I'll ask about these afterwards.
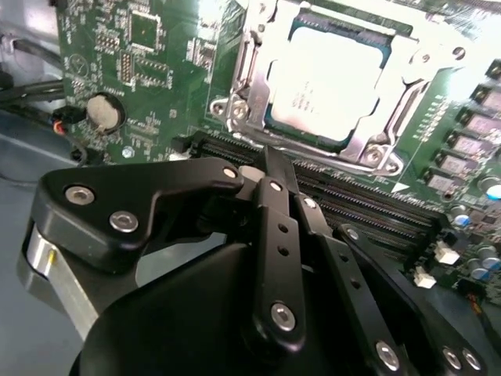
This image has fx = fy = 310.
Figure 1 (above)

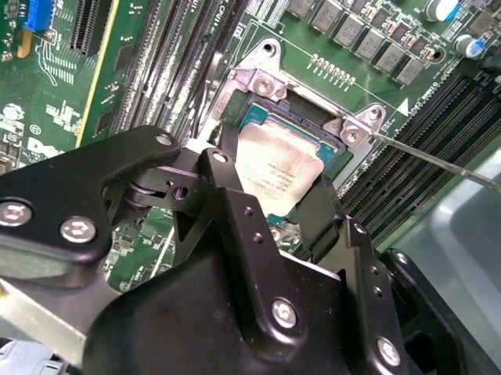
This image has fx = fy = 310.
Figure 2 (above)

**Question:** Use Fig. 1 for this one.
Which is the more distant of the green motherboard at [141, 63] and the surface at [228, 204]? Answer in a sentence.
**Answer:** It would be the green motherboard at [141, 63].

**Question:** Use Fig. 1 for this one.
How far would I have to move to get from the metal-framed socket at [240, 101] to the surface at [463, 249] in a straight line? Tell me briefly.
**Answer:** Around 13.0 centimetres.

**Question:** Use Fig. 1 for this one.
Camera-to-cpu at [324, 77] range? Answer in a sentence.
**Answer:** The cpu at [324, 77] sits about 13.6 centimetres away.

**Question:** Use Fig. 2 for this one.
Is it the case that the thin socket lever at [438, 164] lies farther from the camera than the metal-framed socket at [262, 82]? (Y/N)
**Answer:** N

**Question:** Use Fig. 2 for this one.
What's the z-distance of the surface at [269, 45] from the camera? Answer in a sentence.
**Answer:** Its depth is about 12.9 centimetres.

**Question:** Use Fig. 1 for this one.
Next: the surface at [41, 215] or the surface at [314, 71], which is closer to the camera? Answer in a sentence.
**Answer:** The surface at [41, 215] sits closer.

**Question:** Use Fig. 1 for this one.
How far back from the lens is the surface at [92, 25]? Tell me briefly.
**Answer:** 15.9 centimetres.

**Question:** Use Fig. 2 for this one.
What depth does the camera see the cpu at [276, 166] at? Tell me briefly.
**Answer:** 14.3 centimetres, roughly.

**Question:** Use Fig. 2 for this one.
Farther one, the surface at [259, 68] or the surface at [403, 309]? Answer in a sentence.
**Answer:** The surface at [259, 68] is further.

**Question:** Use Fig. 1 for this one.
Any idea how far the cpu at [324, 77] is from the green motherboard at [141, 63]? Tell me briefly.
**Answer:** Best guess: 9.6 centimetres.

